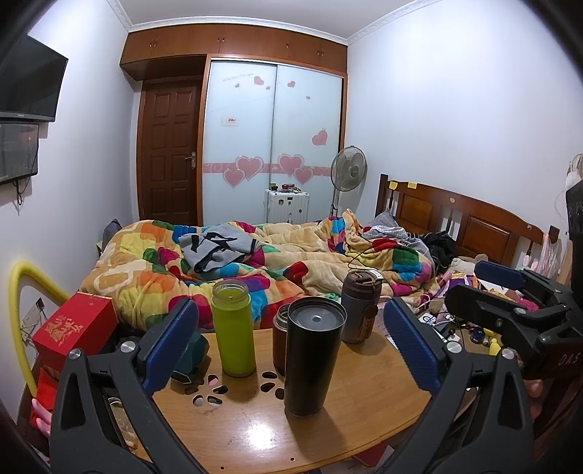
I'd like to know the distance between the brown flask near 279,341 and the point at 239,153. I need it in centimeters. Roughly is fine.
210 cm.
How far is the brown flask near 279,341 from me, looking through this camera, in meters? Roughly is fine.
0.35 m.
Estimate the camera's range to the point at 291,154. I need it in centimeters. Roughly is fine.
226 cm.
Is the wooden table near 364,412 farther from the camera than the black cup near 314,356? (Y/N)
Y.
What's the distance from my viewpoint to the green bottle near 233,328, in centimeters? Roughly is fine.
31 cm.
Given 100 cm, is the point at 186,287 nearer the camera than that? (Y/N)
Y.
